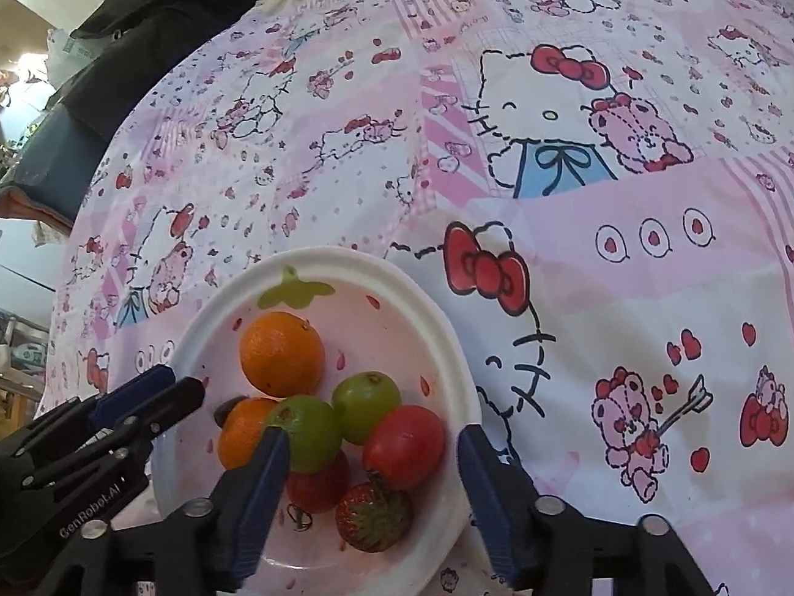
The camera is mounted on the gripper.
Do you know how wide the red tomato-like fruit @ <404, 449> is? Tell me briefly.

2.8 centimetres, roughly.

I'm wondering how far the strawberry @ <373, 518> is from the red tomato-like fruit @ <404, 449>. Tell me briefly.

~3.0 centimetres

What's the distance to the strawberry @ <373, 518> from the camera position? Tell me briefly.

The strawberry @ <373, 518> sits about 13.2 centimetres away.

